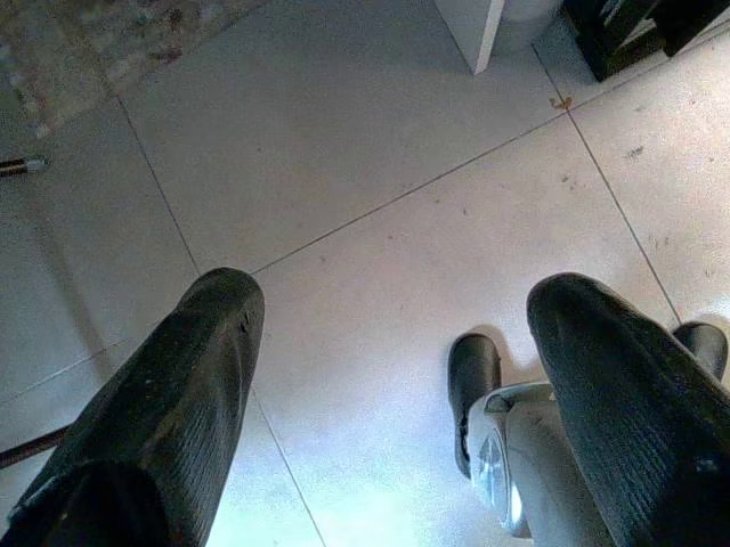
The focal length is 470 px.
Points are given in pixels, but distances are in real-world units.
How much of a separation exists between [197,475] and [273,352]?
0.617m

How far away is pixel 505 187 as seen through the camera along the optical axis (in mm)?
626

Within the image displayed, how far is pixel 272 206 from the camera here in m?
0.667

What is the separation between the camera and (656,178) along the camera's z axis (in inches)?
23.71

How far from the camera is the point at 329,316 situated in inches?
25.75

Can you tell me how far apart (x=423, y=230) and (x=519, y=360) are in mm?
219

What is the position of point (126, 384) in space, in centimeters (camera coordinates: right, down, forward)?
(-3.3, 1.6, 6.2)

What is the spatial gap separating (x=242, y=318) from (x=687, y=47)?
740 mm

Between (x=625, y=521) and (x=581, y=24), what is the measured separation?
2.174ft

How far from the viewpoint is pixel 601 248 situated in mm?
609

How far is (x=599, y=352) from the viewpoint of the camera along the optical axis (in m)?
0.075

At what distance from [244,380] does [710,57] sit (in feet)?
2.465

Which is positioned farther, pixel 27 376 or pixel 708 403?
pixel 27 376

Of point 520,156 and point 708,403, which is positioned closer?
point 708,403

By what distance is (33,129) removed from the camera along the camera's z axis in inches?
28.58

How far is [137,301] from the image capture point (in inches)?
27.28

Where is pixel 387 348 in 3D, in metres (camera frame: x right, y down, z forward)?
(0.024, 0.108, 0.643)

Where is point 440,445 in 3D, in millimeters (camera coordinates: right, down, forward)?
(98, 240, 632)

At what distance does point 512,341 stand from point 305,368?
0.291 metres

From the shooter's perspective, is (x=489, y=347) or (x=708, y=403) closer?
(x=708, y=403)

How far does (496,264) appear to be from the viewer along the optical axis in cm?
62.6
